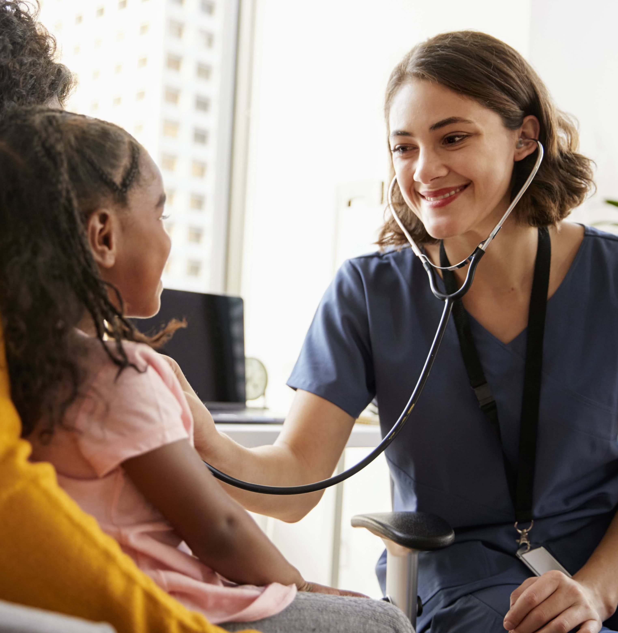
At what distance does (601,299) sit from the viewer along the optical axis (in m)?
1.19

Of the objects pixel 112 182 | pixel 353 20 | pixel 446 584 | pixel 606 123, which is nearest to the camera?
pixel 112 182

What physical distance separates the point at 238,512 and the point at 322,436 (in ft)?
1.85

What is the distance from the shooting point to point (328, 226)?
256 centimetres

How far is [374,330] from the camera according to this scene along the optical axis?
1.20 m

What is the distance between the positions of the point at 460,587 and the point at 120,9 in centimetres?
287

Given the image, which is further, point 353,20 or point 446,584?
point 353,20

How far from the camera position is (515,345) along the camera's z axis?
116 centimetres

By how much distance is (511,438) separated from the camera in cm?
112

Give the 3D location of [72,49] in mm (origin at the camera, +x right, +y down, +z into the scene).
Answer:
(-1054, -1189, 3014)

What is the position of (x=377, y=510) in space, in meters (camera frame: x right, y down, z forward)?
(0.22, 0.63, 2.20)

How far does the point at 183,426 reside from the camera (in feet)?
1.84

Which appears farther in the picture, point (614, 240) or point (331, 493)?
point (331, 493)

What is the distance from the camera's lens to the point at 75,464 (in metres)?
0.54

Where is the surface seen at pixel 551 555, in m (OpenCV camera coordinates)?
(0.39, 0.38, 1.08)

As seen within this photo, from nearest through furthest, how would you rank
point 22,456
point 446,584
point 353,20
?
point 22,456 < point 446,584 < point 353,20

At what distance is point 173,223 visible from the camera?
3.15m

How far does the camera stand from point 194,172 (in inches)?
126

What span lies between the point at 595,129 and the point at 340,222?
0.89 m

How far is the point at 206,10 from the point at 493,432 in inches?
108

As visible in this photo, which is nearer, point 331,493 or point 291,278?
point 331,493

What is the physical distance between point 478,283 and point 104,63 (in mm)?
2420

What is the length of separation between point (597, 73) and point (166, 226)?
6.66 ft
